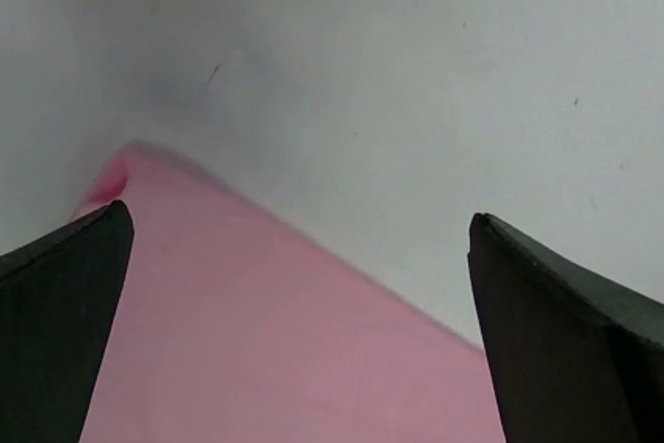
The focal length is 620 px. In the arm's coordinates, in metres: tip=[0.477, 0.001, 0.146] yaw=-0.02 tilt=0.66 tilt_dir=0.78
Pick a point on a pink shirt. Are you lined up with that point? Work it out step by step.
Pink shirt: pixel (263, 382)
Going straight down, the gripper lands at: (163, 81)
Offset right in the picture ≈ 0.040 m
Offset up in the picture ≈ -0.187 m
Picture right, in the arm's axes = (cos(yaw), sin(yaw)) = (cos(-0.02), sin(-0.02)) = (1.000, -0.020)
Picture up, in the arm's axes = (-sin(yaw), cos(yaw)) = (0.020, 1.000)
Move = offset right × picture right + offset up × picture up = 0.040 × (1.000, -0.020) + (-0.187) × (0.020, 1.000) = (0.036, -0.188) m
Goal = tip + move = (0.477, 0.001) + (0.036, -0.188) = (0.513, -0.187) m
Distance to move = √(0.036² + (-0.188)²) = 0.191 m
Lined up (within 0.02 m)? 0.191 ≥ 0.02, so no
